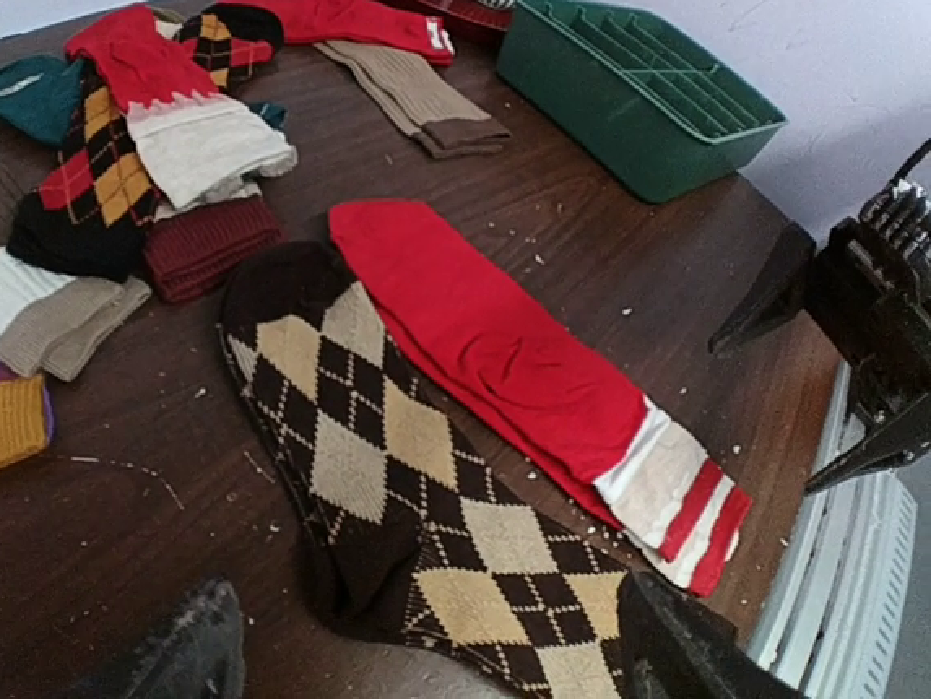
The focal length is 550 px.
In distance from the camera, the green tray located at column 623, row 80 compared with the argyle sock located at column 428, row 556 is farther.
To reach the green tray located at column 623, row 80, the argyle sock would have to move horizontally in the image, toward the right.
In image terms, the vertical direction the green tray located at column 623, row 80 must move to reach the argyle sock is down.
